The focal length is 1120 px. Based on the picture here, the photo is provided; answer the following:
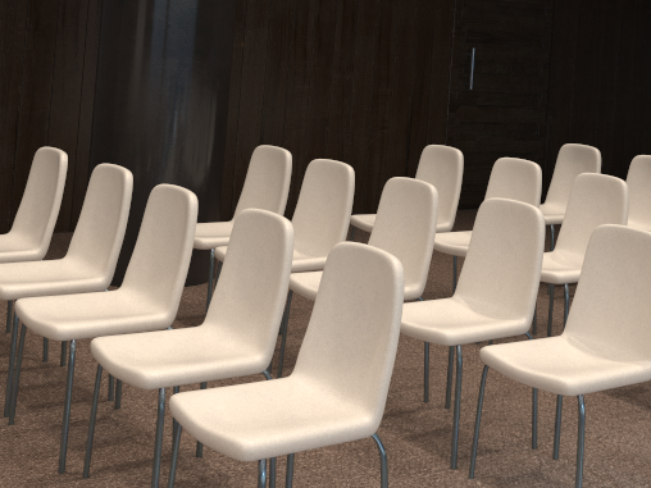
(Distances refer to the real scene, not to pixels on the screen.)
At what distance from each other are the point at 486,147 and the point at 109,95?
4.69 metres

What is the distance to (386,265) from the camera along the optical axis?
331 cm

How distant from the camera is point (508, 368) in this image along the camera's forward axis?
389cm

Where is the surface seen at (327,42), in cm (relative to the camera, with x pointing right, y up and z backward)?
(1, 162, -909)

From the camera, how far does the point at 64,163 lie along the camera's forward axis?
5.16 m

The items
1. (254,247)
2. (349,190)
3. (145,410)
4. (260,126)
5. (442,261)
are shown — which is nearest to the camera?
(254,247)

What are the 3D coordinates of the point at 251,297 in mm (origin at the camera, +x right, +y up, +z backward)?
(-247, -172, -3968)

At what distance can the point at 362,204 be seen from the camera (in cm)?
961

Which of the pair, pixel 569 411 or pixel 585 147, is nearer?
pixel 569 411

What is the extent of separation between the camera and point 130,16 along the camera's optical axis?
21.0 feet

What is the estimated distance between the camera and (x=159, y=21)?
6.37m

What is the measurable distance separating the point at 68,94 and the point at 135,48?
1683 mm

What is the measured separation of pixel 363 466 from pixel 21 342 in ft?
4.37

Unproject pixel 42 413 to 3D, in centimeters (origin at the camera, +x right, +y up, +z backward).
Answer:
(-106, -62, -460)

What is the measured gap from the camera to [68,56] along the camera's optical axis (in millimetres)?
7883

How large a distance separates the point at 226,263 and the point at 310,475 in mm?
778

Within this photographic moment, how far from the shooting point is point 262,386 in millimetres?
3486

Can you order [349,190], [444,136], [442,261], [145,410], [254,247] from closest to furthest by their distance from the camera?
[254,247], [145,410], [349,190], [442,261], [444,136]

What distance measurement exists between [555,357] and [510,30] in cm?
675

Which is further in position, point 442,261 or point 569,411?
point 442,261

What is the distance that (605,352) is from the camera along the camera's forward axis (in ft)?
13.4

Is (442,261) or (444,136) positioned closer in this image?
(442,261)

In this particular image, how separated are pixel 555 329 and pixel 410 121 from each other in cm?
383
